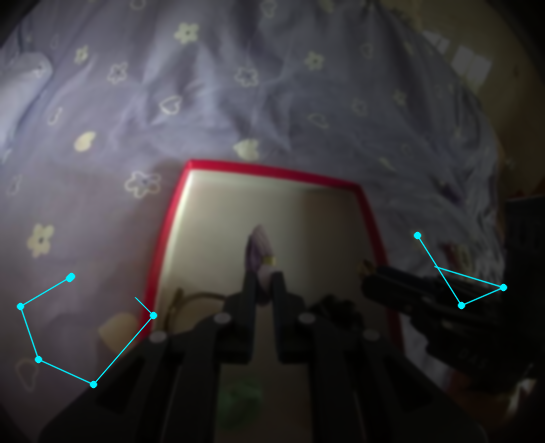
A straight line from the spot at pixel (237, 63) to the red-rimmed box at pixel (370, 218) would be 325 millimeters long.
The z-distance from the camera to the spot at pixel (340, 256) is 209 millimeters.
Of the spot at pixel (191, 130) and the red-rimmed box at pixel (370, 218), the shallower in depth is the red-rimmed box at pixel (370, 218).
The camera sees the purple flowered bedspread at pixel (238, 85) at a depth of 298 millimeters.
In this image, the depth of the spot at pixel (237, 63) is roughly 285 millimeters.
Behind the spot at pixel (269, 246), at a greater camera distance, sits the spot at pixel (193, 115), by 134 millimeters.
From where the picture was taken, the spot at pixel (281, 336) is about 73 millimeters away.
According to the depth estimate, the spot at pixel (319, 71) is 322 millimeters from the camera.
